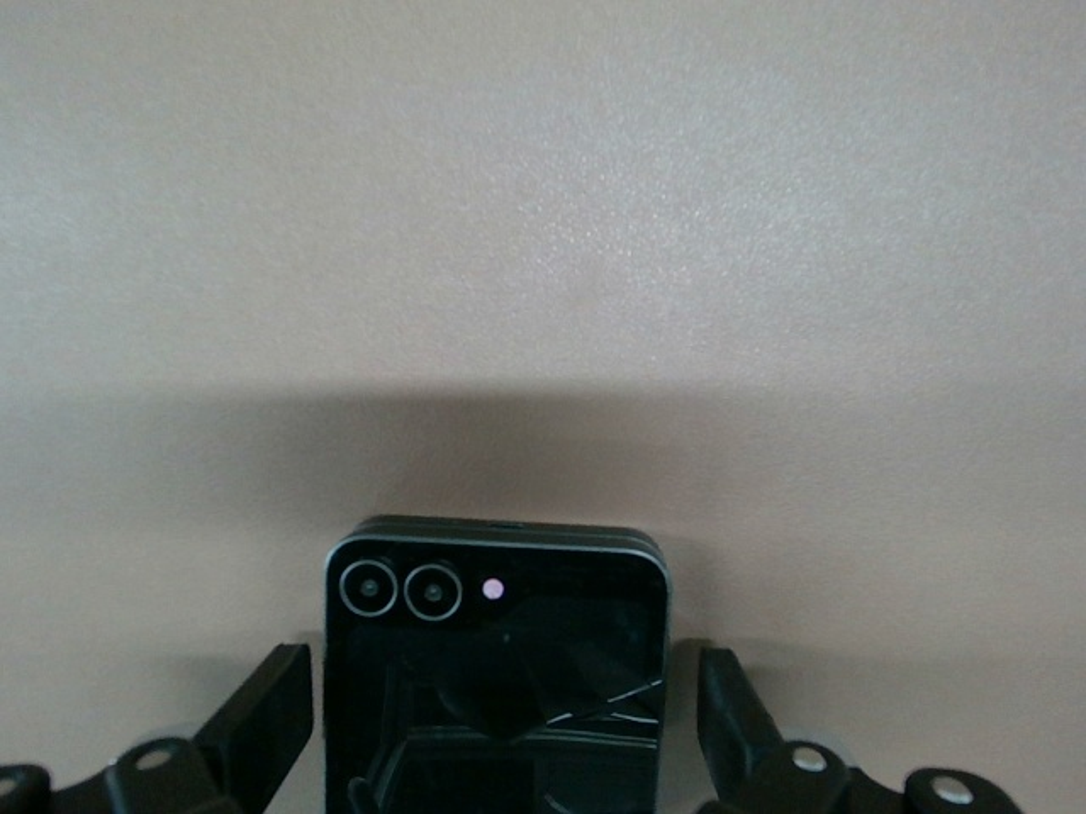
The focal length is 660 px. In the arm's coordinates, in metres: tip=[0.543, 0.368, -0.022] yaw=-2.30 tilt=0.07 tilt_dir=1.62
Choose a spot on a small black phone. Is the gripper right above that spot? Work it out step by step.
Small black phone: pixel (498, 669)
Where the gripper would land: (507, 662)
Error right in the image ≈ 0.002 m
Error up in the image ≈ 0.014 m
Image right, in the arm's axes = (cos(yaw), sin(yaw)) = (cos(-2.30), sin(-2.30)) = (-0.666, -0.746)
Image up, in the arm's axes = (-sin(yaw), cos(yaw)) = (0.746, -0.666)
Move = error right * image right + error up * image up = 0.002 * (-0.666, -0.746) + 0.014 * (0.746, -0.666) = (0.009, -0.011) m
New position = tip + move = (0.543, 0.368) + (0.009, -0.011) = (0.552, 0.357) m
Length of the move = sqrt(0.009^2 + (-0.011)^2) = 0.014 m
Lined up (within 0.02 m)? 0.014 < 0.02, so yes
